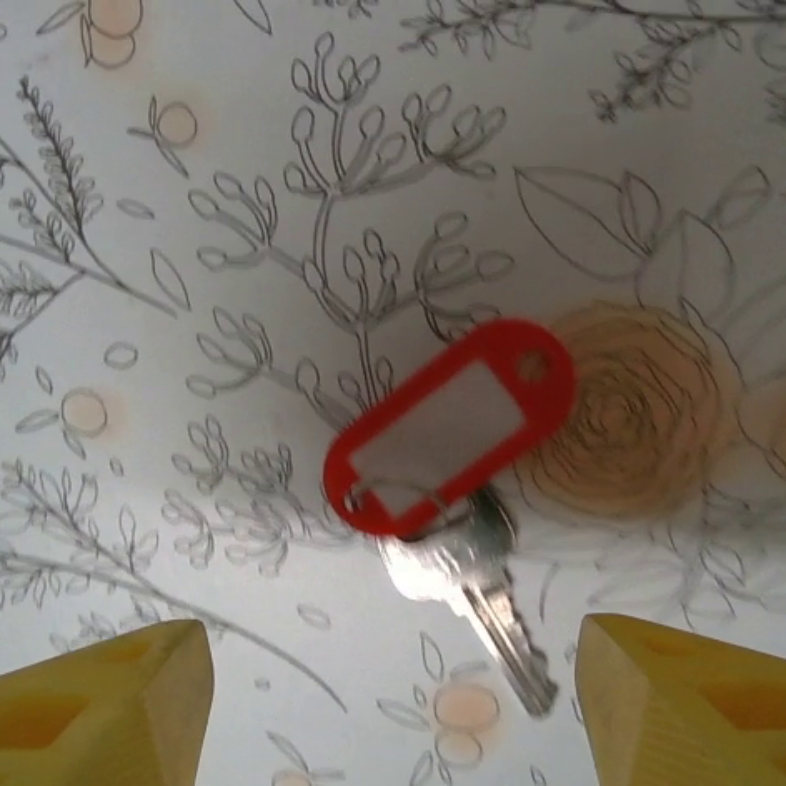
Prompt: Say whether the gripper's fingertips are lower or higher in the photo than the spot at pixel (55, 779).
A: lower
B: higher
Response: B

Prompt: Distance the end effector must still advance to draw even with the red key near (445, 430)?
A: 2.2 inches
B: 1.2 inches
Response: B

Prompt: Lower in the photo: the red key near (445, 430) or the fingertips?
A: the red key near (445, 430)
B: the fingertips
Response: B

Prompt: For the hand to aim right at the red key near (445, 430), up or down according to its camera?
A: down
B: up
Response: B

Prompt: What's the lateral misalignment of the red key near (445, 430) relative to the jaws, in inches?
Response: 0.4 inches to the right

